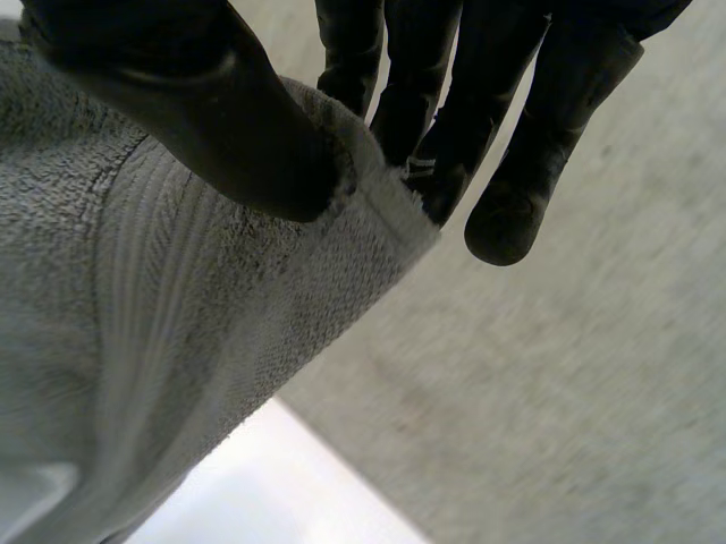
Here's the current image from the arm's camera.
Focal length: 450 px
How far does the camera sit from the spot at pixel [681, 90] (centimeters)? The camera sees the spot at pixel [681, 90] at a depth of 57.4 cm.
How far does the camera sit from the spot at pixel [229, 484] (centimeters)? The camera sees the spot at pixel [229, 484] at a depth of 51.6 cm.
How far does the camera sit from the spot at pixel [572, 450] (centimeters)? The camera sees the spot at pixel [572, 450] at a depth of 62.4 cm.
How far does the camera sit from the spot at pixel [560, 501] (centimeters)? The camera sees the spot at pixel [560, 501] at a depth of 63.0 cm.
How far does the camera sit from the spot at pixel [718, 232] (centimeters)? The camera sees the spot at pixel [718, 232] at a depth of 57.0 cm.
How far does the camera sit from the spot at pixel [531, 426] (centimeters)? The camera sees the spot at pixel [531, 426] at a depth of 63.5 cm.
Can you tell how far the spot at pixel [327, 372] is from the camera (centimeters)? In camera coordinates, the spot at pixel [327, 372] has a depth of 70.5 cm.
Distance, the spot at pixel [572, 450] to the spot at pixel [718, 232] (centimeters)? The spot at pixel [572, 450] and the spot at pixel [718, 232] are 34.8 cm apart.
